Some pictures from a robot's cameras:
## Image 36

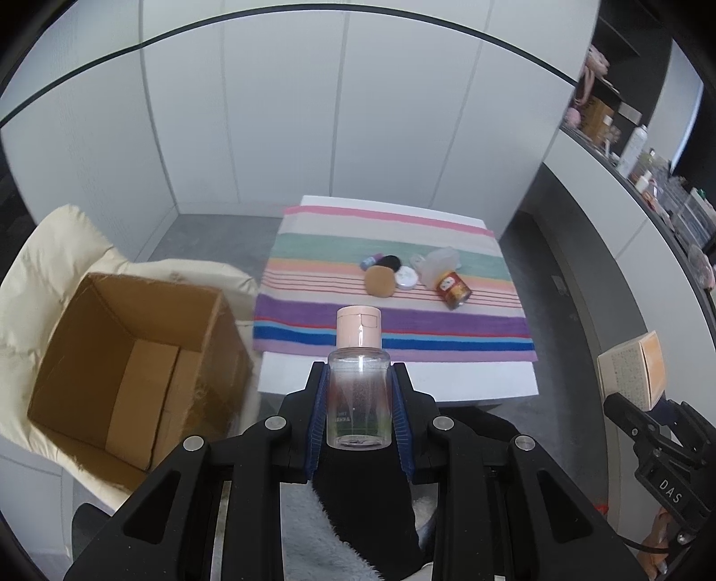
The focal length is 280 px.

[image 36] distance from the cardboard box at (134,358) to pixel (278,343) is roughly 334 mm
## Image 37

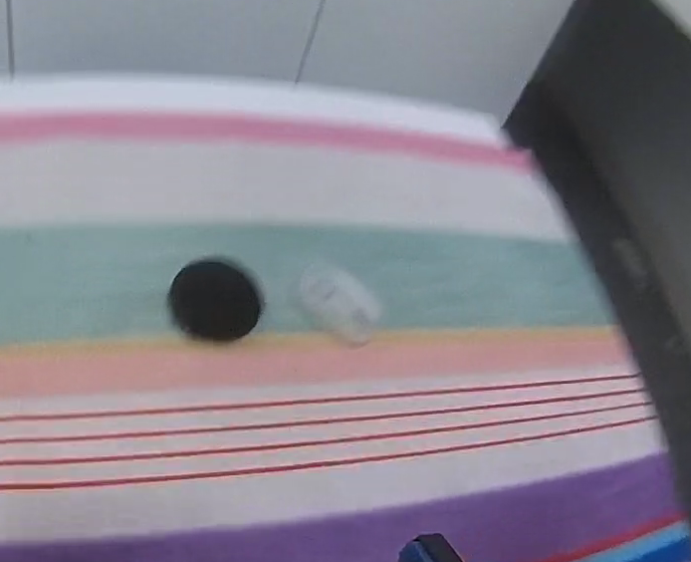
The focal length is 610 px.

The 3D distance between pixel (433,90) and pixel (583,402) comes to 793 mm.
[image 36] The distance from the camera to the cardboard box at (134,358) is 431 mm.
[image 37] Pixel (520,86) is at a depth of 1118 mm.
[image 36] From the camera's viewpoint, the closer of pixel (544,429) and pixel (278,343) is pixel (278,343).
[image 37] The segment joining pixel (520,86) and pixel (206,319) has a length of 978 mm.
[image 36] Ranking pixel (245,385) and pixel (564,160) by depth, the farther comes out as pixel (564,160).
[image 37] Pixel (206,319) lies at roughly 335 mm from the camera.
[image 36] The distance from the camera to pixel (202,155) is 1006 mm.
